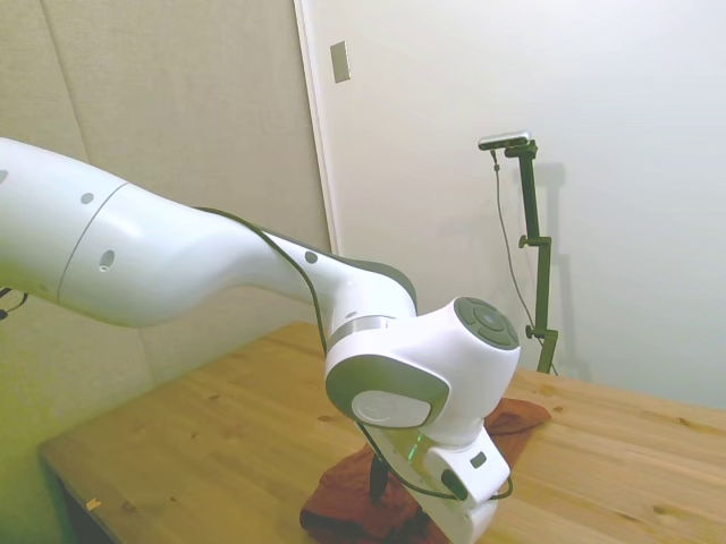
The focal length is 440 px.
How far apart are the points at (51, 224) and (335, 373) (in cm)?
23.8
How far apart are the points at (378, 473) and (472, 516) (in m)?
0.158
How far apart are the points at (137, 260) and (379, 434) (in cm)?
35.1
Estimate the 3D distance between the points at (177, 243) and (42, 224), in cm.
8.4
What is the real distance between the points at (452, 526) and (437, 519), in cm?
2.1
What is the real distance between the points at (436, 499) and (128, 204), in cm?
41.9
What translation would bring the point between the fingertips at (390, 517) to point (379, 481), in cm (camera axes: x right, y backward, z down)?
-1.6, 1.7, -5.6
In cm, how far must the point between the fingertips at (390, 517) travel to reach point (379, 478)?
6.4
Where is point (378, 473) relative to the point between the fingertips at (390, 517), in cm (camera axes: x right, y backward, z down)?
-1.7, 1.9, -6.7
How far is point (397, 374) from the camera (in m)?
0.373
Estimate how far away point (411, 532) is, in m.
0.539
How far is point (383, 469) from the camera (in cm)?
55.5
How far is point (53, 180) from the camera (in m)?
0.308
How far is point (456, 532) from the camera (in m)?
0.467
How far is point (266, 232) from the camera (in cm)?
44.1
